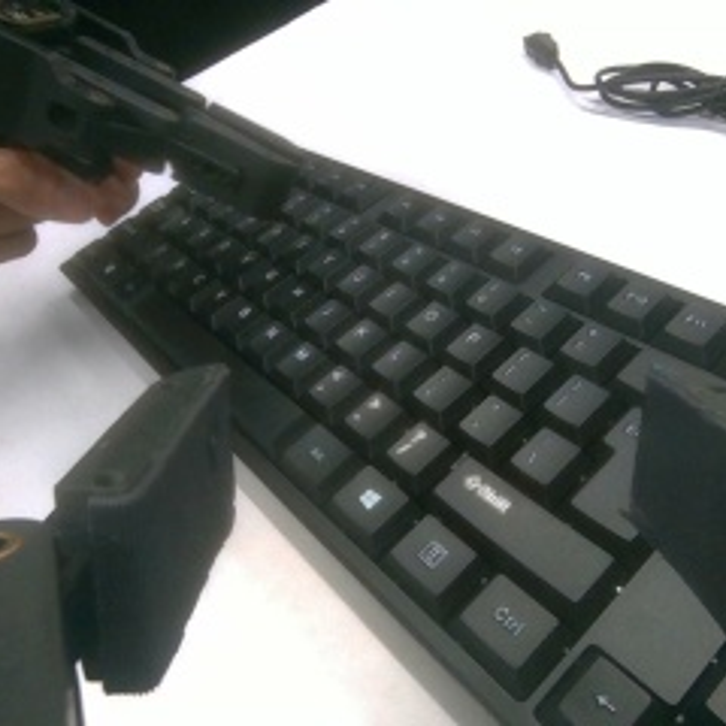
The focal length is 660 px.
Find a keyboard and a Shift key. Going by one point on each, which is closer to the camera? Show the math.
Keyboard: pixel (440, 346), depth ≈ 20.8 cm
Shift key: pixel (533, 536), depth ≈ 15.4 cm
Depths: 15.4 < 20.8
Answer: Shift key
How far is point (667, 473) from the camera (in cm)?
9.1
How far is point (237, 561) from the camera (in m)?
0.193
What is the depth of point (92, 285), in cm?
29.5
